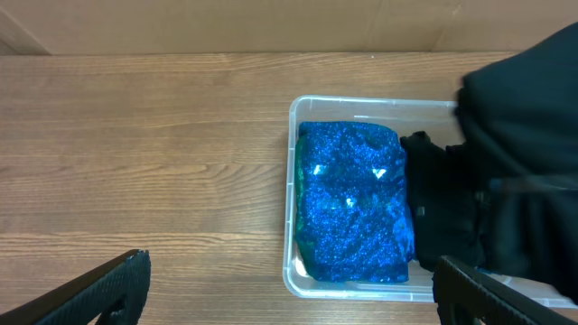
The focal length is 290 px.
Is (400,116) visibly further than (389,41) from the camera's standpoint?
No

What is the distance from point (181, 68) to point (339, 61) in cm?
33.5

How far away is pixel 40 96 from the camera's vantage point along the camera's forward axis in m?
0.59

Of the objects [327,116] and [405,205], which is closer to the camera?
[405,205]

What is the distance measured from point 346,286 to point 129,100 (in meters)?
0.53

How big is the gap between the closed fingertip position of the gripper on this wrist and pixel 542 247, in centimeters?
28.3

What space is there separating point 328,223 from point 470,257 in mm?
179

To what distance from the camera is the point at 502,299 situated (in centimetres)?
6.5

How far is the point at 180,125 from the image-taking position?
571 mm

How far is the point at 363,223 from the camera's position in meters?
0.39

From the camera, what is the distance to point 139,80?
1.981 ft

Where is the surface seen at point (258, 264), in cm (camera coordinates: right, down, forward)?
(-5.4, 16.9, 48.8)

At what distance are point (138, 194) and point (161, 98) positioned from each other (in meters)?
0.20

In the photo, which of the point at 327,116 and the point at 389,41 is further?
the point at 389,41

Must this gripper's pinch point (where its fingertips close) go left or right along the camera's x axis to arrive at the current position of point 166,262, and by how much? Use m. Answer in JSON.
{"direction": "left", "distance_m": 0.207}

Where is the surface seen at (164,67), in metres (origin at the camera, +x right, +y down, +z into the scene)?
(-0.266, -0.203, 0.615)

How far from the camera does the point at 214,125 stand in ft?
1.88

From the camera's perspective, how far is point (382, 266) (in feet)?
1.30

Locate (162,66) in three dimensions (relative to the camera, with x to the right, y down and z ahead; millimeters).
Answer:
(-272, -206, 616)

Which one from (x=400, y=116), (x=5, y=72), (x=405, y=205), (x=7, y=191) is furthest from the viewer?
(x=5, y=72)

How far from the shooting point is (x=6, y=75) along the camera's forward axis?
60.6cm

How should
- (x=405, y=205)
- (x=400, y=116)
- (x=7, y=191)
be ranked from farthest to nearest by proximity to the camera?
(x=7, y=191)
(x=400, y=116)
(x=405, y=205)

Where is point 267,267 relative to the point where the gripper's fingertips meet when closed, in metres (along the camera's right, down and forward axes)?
(-0.038, 0.139, 0.391)

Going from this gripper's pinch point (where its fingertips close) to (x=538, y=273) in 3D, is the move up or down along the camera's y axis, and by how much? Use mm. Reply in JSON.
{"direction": "down", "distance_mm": 69}

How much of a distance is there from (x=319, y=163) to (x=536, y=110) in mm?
231

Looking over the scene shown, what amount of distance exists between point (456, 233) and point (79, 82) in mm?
735

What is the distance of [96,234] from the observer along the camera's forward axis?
1.647ft
